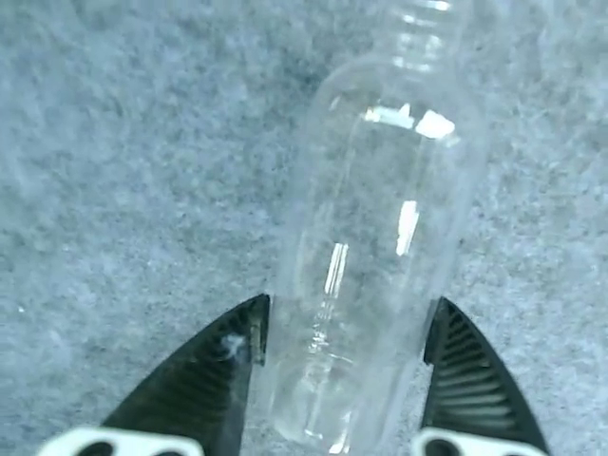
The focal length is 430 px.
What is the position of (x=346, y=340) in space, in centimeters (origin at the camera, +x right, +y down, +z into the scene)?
(1.0, 3.5, 13.2)

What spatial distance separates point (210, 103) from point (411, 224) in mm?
66

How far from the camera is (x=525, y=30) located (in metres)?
0.108

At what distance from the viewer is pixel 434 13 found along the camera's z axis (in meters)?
0.106

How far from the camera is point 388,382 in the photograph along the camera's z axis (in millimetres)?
136

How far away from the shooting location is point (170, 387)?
0.088 metres

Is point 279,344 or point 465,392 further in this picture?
point 279,344

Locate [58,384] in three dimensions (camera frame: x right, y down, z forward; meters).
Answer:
(-0.087, 0.053, 0.146)

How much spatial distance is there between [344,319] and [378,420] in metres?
0.039

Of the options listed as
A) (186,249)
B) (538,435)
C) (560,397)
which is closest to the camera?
(538,435)

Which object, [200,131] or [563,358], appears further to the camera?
[563,358]

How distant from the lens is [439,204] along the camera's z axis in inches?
4.88

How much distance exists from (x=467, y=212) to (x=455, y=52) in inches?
1.72

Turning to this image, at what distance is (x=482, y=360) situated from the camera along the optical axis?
0.317 ft

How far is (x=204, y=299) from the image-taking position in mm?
135

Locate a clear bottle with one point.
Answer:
[380,209]

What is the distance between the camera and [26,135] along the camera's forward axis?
4.56 inches
